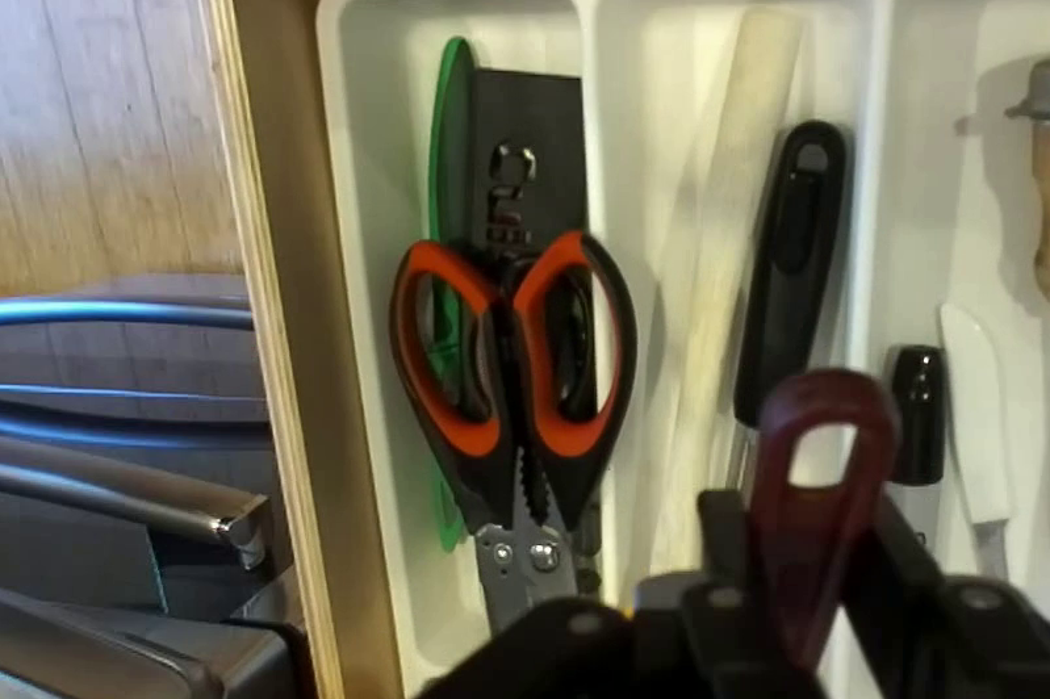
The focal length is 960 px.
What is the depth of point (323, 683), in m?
0.40
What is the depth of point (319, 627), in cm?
38.6
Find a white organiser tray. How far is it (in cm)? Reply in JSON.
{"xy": [878, 238], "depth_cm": 31.3}
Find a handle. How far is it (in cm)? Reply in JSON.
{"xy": [798, 538], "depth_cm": 15.4}
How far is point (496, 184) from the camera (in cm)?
38.1
